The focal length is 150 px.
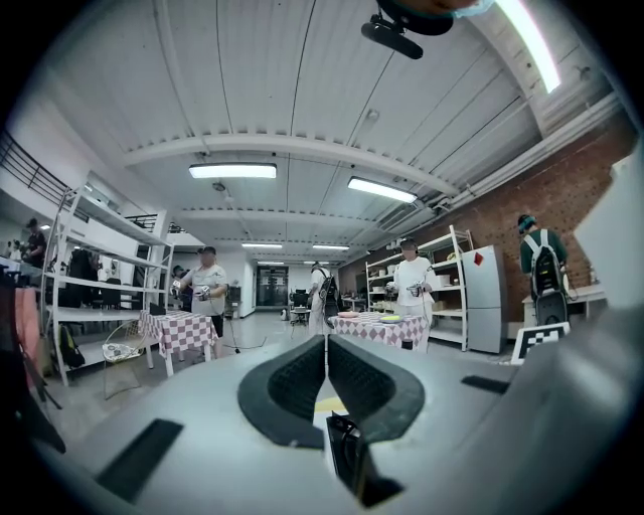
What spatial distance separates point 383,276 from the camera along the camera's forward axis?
4.105 meters

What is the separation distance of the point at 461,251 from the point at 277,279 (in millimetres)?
5475

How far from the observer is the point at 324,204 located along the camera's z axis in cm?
324.0

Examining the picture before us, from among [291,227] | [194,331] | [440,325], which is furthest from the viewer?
[291,227]

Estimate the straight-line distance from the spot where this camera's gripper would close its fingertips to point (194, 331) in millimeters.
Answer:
1928

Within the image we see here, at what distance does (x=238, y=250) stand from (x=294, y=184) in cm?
400.8

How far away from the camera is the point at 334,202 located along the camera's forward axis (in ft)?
10.443

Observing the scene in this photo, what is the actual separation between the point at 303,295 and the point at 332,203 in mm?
2656

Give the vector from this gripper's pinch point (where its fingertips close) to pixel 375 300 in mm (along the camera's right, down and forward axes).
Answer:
(1637, 1268, 4597)

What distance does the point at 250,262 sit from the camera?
220.67 inches

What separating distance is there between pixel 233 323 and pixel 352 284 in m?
4.453

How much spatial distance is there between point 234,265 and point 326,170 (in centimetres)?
478.4

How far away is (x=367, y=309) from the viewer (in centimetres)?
505.2

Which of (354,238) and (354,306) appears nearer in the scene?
(354,238)

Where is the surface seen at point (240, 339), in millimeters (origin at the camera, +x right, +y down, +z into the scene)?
(-1876, 1786, 2910)

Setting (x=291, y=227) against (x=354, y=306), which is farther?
(x=354, y=306)

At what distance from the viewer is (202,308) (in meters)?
1.575

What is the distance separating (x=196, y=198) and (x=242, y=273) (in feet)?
10.744

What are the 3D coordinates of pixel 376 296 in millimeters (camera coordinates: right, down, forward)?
(1689, 1199, 4750)

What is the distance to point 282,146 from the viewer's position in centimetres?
152.6

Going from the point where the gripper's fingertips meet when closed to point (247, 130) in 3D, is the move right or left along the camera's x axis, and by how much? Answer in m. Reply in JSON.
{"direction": "left", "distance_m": 0.960}

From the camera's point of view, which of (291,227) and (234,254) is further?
(234,254)

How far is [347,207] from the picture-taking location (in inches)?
133.39

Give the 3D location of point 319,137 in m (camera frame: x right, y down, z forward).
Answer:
(-0.072, -1.566, 1.630)

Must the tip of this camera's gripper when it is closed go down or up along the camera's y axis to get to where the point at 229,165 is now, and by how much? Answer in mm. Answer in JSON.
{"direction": "up", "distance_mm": 1229}

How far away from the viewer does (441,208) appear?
2.689 m

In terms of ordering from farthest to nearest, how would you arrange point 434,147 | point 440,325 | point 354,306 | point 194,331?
point 354,306 → point 440,325 → point 434,147 → point 194,331
